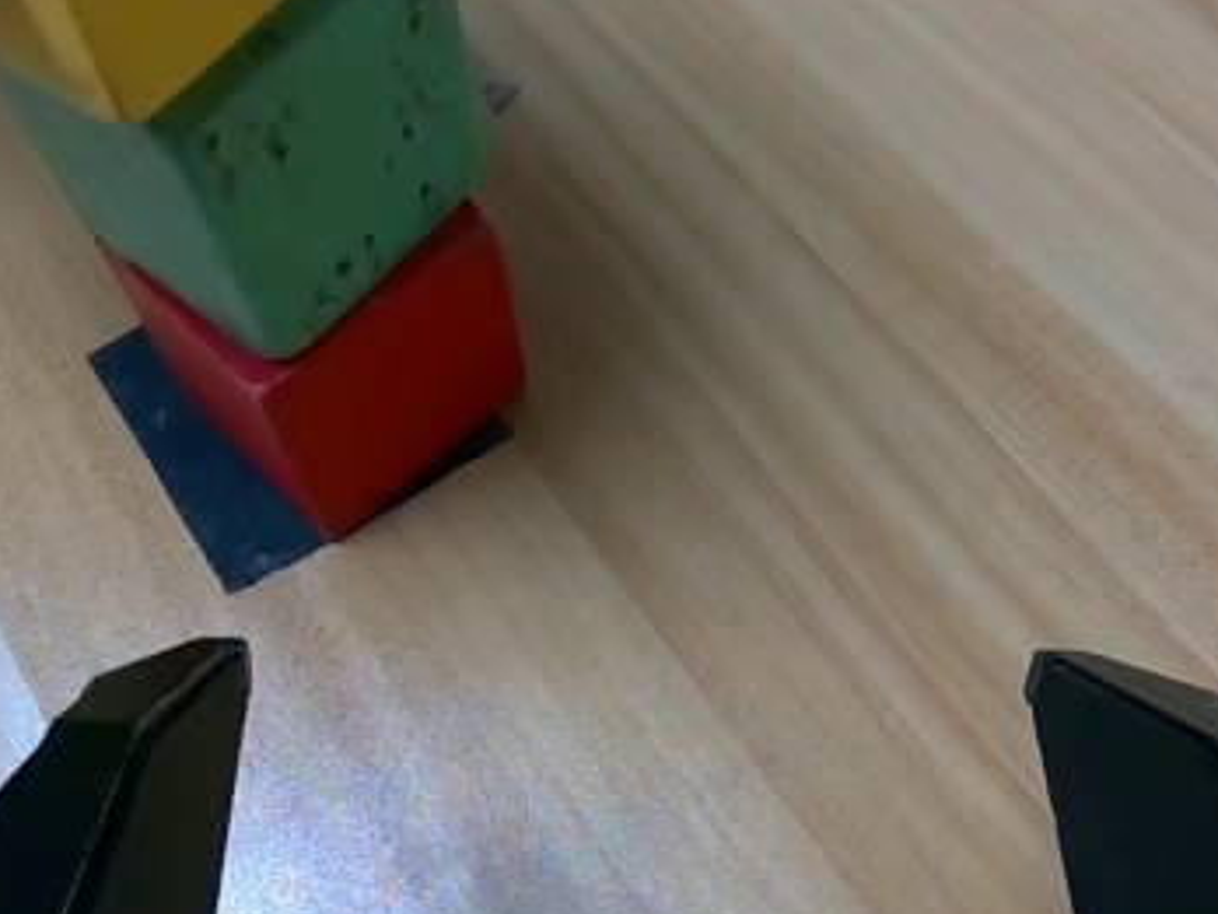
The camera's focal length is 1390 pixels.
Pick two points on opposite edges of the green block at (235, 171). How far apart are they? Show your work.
Real size ≈ 5.3 cm
Opposite edges: (95, 233), (473, 67)
Size in pixels = √((473 - 95)² + (233 - 67)²) = 413 px
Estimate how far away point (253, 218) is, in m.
0.155
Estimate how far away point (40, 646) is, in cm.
20.4
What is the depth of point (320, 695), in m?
0.196
